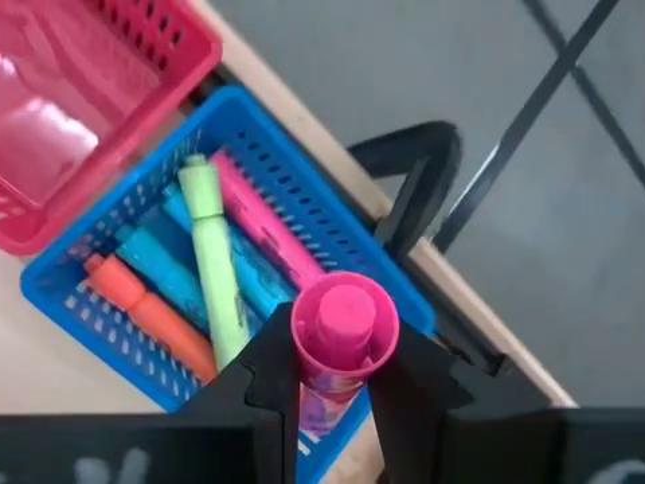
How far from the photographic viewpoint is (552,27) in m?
1.643

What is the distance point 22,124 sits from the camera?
18.7 centimetres

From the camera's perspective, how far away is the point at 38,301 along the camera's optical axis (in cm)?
14.4

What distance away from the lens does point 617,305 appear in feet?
6.168

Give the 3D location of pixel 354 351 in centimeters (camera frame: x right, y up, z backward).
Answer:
(0.5, -2.0, -7.9)

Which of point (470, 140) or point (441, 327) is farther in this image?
point (470, 140)

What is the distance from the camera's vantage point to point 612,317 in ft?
6.114

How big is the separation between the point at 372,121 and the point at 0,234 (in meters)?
1.233

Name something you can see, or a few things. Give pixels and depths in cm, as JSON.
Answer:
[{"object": "short pink capped marker", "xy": [337, 330], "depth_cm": 7.4}, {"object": "blue slotted plastic bin", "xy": [113, 316], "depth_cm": 18.9}]

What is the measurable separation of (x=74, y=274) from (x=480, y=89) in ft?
5.044

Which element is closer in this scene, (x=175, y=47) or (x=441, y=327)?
(x=175, y=47)

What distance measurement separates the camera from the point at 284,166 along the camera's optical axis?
0.193 m

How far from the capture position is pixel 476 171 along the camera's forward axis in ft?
4.890

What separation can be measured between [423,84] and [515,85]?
40.5 centimetres

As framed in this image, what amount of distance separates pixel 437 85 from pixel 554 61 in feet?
1.867

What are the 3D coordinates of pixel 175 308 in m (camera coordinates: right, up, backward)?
(-0.074, -0.033, -0.212)

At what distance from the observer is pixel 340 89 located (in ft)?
4.067

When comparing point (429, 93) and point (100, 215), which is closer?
point (100, 215)
